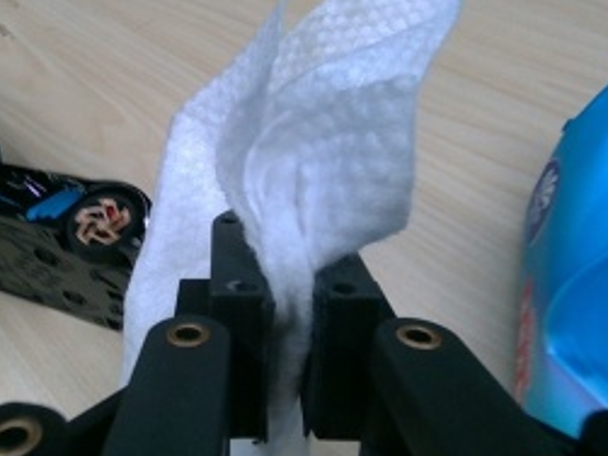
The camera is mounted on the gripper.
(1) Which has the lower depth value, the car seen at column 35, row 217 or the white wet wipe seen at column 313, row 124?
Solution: white wet wipe
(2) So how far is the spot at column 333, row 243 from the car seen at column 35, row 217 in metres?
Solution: 0.106
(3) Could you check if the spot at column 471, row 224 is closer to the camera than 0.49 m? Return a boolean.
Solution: true
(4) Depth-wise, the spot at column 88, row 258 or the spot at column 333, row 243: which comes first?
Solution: spot at column 333, row 243
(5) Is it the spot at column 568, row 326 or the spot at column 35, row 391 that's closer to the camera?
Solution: spot at column 568, row 326
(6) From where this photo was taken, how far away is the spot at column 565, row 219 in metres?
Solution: 0.175
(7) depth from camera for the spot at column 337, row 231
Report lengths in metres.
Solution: 0.090
